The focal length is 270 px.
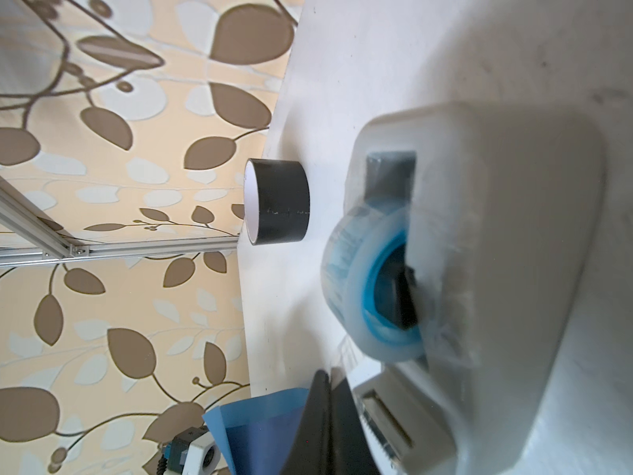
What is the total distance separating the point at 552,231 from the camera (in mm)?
63

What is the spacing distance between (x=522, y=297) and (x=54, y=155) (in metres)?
0.592

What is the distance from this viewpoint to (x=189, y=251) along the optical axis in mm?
840

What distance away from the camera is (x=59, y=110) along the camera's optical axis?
1.160 feet

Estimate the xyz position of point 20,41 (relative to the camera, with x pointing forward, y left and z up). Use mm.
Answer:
(278, 297, 184)

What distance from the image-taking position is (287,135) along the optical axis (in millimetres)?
318

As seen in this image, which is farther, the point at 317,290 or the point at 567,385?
the point at 317,290

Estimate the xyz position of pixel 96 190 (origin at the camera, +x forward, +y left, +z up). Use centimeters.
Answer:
(52.2, 41.5, 8.3)

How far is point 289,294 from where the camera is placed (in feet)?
1.121

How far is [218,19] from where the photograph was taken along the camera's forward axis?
28.4cm

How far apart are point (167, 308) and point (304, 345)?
2.070ft

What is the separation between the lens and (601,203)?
6.7 cm

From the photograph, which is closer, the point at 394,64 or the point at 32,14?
the point at 394,64

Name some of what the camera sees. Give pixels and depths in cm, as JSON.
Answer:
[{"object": "tape dispenser", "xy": [496, 246], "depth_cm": 5.7}]

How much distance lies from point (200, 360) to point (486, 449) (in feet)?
2.696

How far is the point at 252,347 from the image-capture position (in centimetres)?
65.8

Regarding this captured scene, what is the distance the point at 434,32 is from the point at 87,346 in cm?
91.2

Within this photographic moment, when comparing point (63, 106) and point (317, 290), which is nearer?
point (317, 290)
